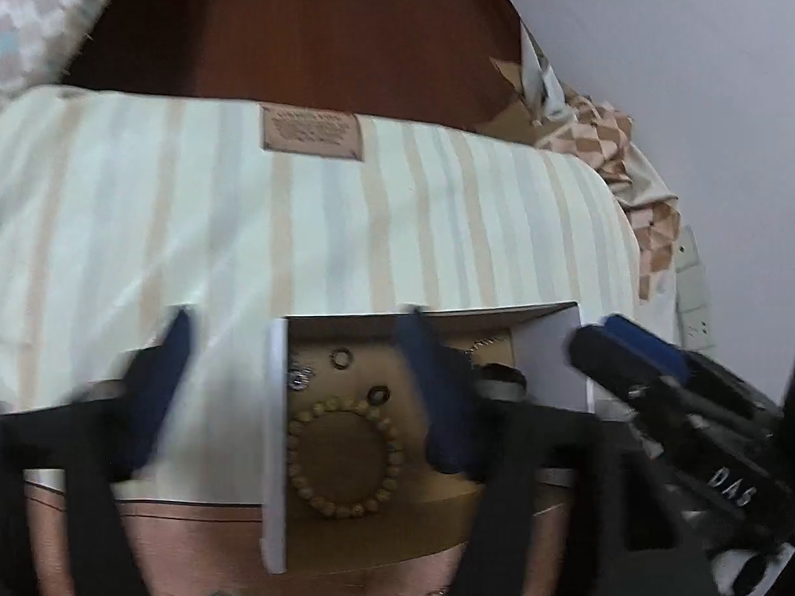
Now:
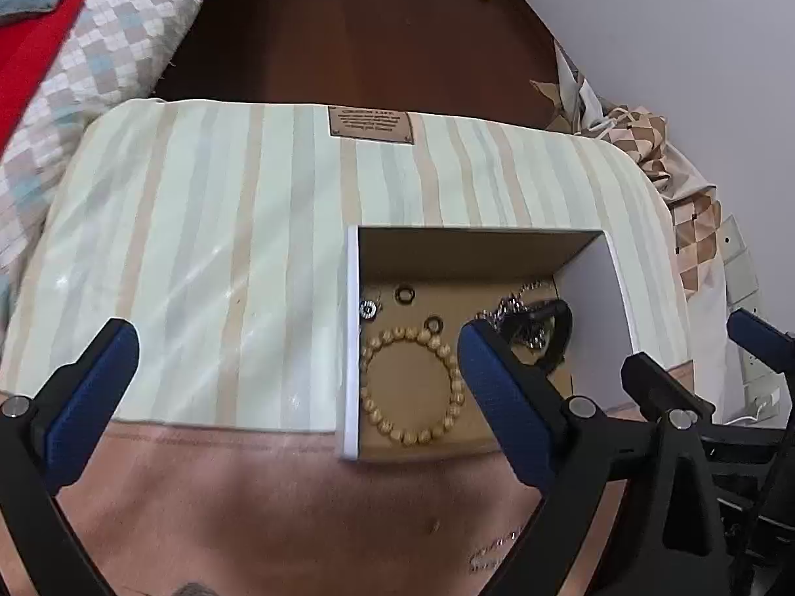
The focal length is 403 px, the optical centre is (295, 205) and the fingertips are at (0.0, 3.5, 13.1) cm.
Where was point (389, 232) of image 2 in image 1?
[322, 315]
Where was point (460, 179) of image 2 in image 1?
[414, 208]
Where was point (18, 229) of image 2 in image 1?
out of view
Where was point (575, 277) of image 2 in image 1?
[536, 340]
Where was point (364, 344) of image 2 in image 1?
[292, 420]
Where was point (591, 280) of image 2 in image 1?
[553, 354]
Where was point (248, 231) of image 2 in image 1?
[160, 274]
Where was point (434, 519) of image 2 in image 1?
[366, 582]
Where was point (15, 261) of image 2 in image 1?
out of view
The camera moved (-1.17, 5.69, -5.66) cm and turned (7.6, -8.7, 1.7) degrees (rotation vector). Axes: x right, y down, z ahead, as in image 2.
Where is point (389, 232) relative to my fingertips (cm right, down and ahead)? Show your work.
Match in image 1: (322, 315)
Lens distortion: small
Without the rotation = (322, 315) rotated by (-7.6, 8.7, -1.7) degrees = (392, 377)
Parallax in y = 377 − 232 = 145 px
Pixels from centre = 377 − 205 = 172 px
Depth = (focal length × move down − pixels from centre × move ahead) / parallax = (403 × 5.69 − 172 × (-5.66)) / 145 = (2293.07 − (-973.52)) / 145 = 3266.59 / 145 = 22.5 cm
Right of the camera ≈ 5.4 cm
Down from the camera ≈ 1.5 cm
From the fingertips = (right, down, depth) − fingertips = (5.4, 1.5, 22.5) − (0.0, 3.5, 13.1) = (5.4, -2.0, 9.4) cm
Would the fingertips close on that exact spot? no
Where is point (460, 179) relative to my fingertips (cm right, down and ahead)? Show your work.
Match in image 1: (414, 208)
Lens distortion: small
Without the rotation = (414, 208) rotated by (-7.6, 8.7, -1.7) degrees = (487, 259)
Parallax in y = 259 − 179 = 80 px
Pixels from centre = 259 − 205 = 54 px
Depth = (focal length × move down − pixels from centre × move ahead) / parallax = (403 × 5.69 − 54 × (-5.66)) / 80 = (2293.07 − (-305.64)) / 80 = 2598.71 / 80 = 32.5 cm
Right of the camera ≈ 14.2 cm
Down from the camera ≈ -2.2 cm
From the fingertips = (right, down, depth) − fingertips = (14.2, -2.2, 32.5) − (0.0, 3.5, 13.1) = (14.2, -5.7, 19.4) cm
Would the fingertips close on that exact spot? no
